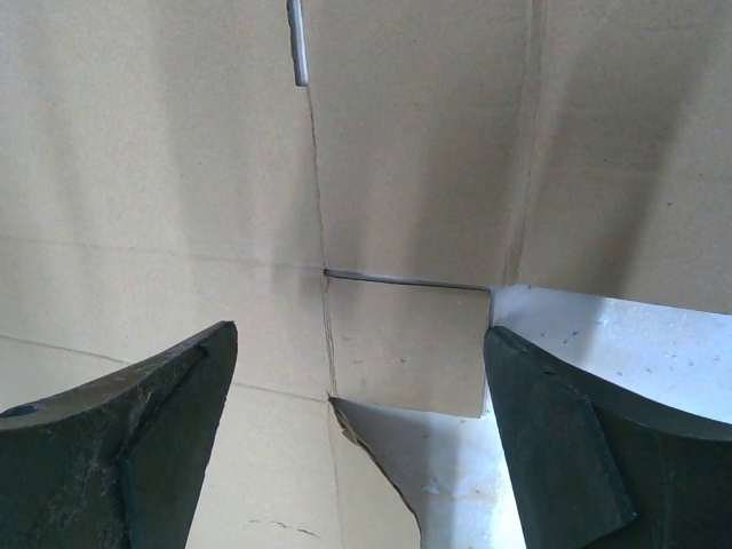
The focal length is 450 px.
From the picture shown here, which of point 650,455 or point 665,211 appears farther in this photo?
point 665,211

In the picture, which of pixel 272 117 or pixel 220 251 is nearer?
pixel 272 117

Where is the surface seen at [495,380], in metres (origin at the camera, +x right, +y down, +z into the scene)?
(0.040, 0.031, 0.137)

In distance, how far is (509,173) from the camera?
124 mm

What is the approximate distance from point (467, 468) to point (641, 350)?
8.2cm

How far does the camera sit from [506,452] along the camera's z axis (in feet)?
0.419

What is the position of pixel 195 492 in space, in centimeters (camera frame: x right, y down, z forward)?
(-4.5, 5.6, 11.6)

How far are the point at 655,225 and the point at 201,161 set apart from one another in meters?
0.142

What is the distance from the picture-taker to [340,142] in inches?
5.38

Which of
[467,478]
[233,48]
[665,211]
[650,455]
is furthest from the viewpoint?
[467,478]

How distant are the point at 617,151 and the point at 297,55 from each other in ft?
0.298

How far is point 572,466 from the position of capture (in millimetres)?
88

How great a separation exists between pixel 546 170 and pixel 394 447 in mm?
126

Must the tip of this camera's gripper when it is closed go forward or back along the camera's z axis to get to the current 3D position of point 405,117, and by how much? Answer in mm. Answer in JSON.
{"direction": "back", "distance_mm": 22}

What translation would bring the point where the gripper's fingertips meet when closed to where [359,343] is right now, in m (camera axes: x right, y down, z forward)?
(0.001, 0.004, 0.019)

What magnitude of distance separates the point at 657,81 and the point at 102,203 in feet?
0.628

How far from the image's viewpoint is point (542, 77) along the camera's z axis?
11.1 cm

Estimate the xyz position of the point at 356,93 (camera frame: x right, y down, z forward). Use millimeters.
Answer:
(-3, -53, 128)

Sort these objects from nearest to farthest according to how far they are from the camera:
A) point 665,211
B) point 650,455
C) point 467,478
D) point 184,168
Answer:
point 650,455 → point 665,211 → point 184,168 → point 467,478

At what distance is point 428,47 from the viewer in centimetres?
11.7

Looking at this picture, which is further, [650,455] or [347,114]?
[347,114]

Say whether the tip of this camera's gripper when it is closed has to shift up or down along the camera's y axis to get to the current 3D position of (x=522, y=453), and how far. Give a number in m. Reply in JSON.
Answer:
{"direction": "down", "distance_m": 0.025}

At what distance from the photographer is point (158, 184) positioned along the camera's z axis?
167mm

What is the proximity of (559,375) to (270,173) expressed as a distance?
0.351 feet

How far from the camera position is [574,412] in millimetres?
87

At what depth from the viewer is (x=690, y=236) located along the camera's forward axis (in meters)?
0.114

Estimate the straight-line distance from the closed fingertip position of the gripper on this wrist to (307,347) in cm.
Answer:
3.5
